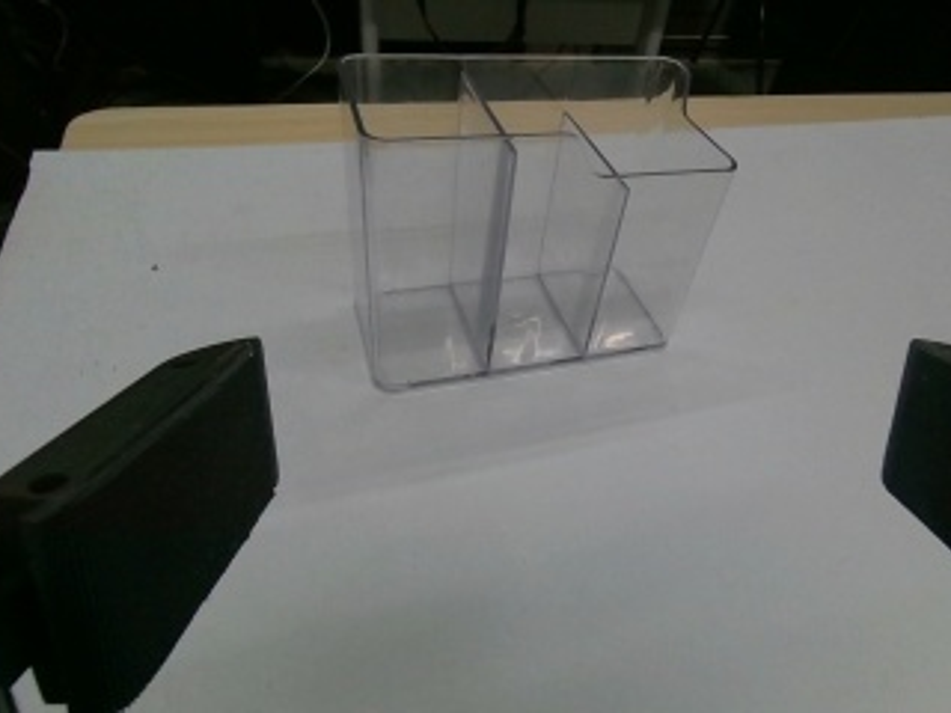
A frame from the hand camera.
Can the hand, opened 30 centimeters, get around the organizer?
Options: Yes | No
Yes
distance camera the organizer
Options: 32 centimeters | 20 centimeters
20 centimeters
